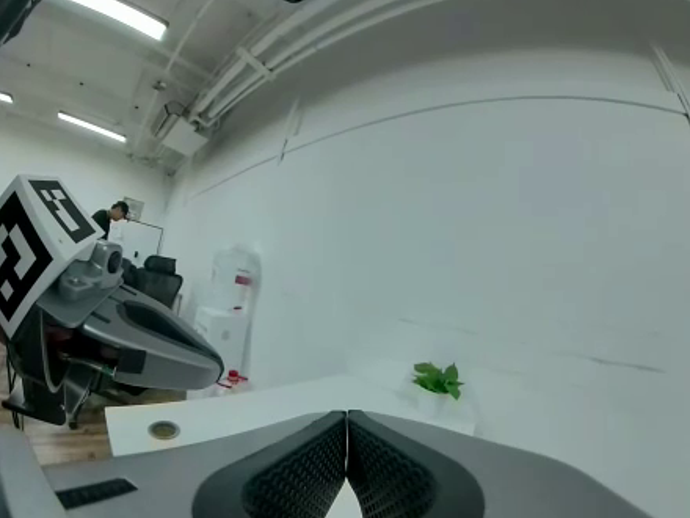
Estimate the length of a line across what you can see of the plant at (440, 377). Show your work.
True size: about 17.6 cm
Endpoints: (415, 369), (463, 384)
Apparent size = sqrt((463 - 415)^2 + (384 - 369)^2) = 50 px
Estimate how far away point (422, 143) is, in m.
1.01
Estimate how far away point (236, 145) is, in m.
2.24
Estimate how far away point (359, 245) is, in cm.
113.4
